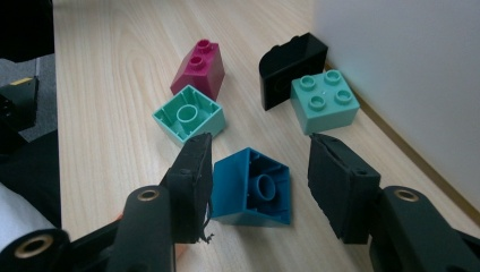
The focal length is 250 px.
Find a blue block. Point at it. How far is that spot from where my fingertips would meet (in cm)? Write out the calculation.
Where the fingertips would meet: at (259, 150), depth ≈ 11.2 cm
Blue block: at (325, 104), depth ≈ 14.2 cm
Forward = object depth - fingertip depth = 14.2 - 11.2 = 3.0 cm
Right of the fingertips ≈ 4.1 cm
Down from the fingertips ≈ -2.4 cm
Distance = √(forward² + right² + down²) = √(3.0² + 4.1² + (-2.4)²) = 5.6 cm
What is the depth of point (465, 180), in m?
0.112
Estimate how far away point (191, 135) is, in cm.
14.0
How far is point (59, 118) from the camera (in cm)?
19.1
